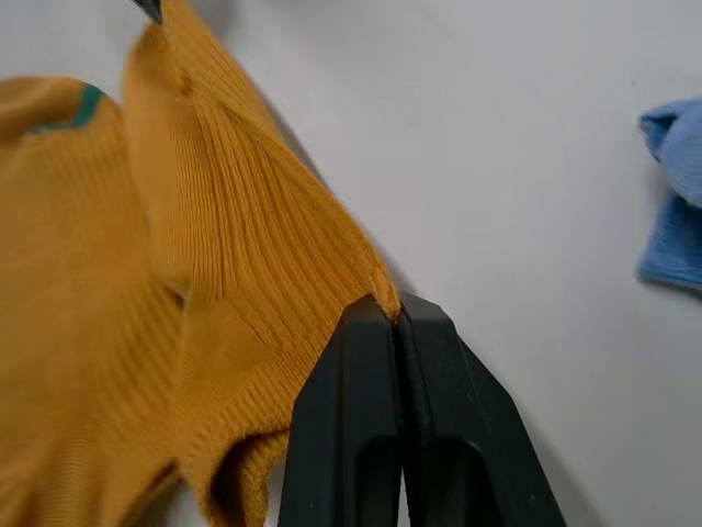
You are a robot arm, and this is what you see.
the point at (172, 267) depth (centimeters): 12.6
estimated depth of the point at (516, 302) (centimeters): 12.4
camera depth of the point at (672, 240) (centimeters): 11.7
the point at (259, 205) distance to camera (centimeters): 12.6
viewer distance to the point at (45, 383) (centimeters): 13.3
